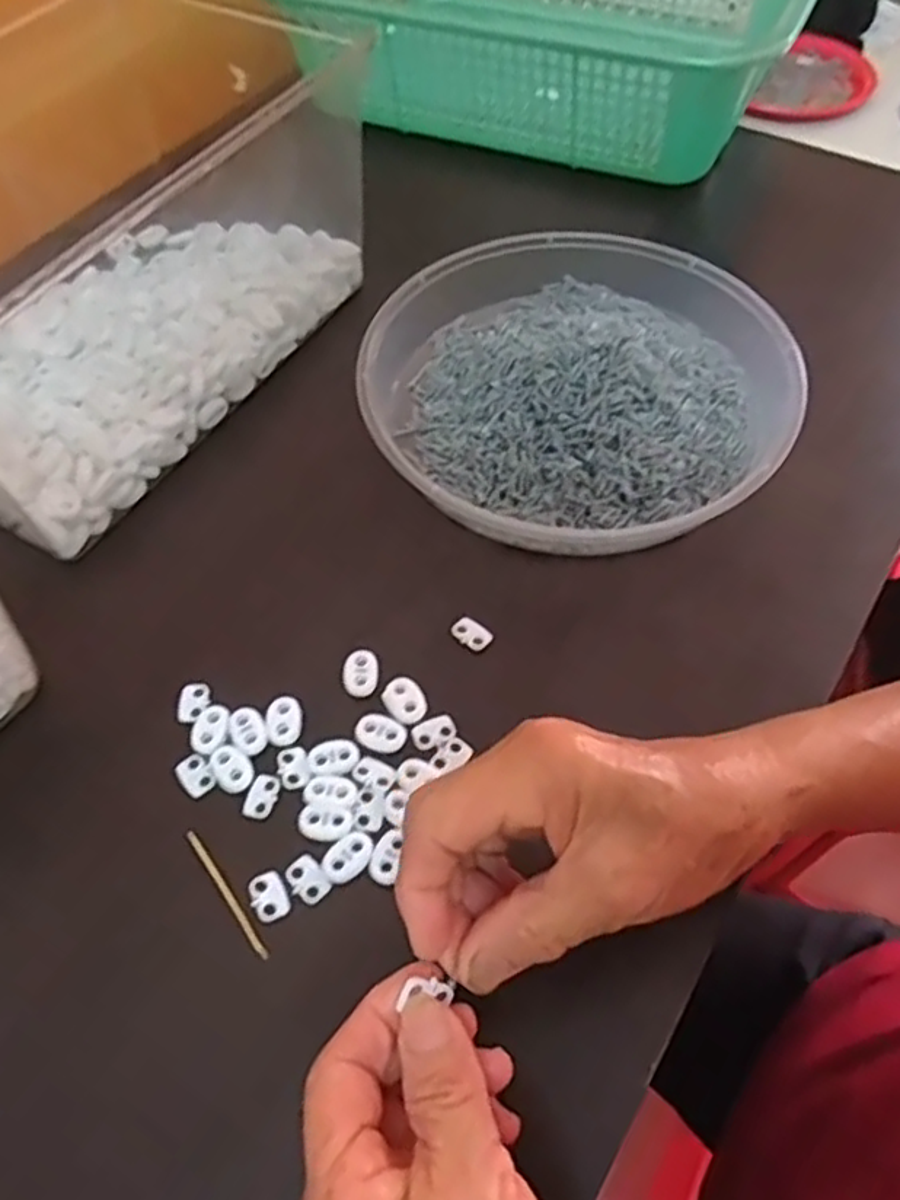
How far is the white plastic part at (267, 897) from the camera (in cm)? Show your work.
Edge pixels: (258, 875), (277, 921)
True size across the line of sight ~ 2.0 cm
Size in pixels = sqrt((277 - 258)**2 + (921 - 875)**2) = 50 px
Focal length ~ 830 px
Depth = focal length * true size / size in pixels = 830 * 2.0 / 50 = 33.2 cm
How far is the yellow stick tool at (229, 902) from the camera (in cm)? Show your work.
Edge pixels: (189, 830), (266, 960)
True size across the line of sight ~ 6.1 cm
Size in pixels = sqrt((266 - 189)**2 + (960 - 830)**2) = 151 px
Depth = focal length * true size / size in pixels = 830 * 6.1 / 151 = 33.5 cm
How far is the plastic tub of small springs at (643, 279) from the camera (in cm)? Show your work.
Edge pixels: (356, 391), (809, 391)
True size across the line of sight ~ 25.1 cm
Size in pixels = 809 - 356 = 453 px
Depth = focal length * true size / size in pixels = 830 * 25.1 / 453 = 46.0 cm
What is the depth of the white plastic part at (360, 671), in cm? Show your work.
Edge pixels: (360, 649), (360, 698)
True size across the line of sight ~ 2.3 cm
Size in pixels = 698 - 649 = 49 px
Depth = focal length * true size / size in pixels = 830 * 2.3 / 49 = 39.0 cm
